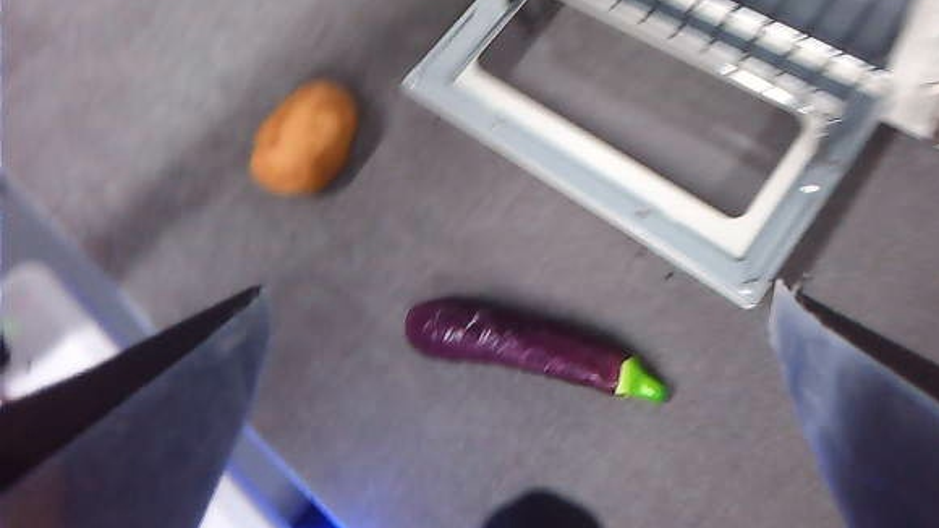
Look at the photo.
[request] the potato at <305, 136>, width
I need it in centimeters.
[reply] 6.8cm
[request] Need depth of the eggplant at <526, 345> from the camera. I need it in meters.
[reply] 0.447m
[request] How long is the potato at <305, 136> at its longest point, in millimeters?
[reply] 98mm
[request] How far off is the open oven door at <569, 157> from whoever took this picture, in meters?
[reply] 0.488m
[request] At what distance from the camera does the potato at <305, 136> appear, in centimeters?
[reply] 53.6cm
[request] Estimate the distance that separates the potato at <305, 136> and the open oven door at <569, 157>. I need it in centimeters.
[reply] 19.8cm
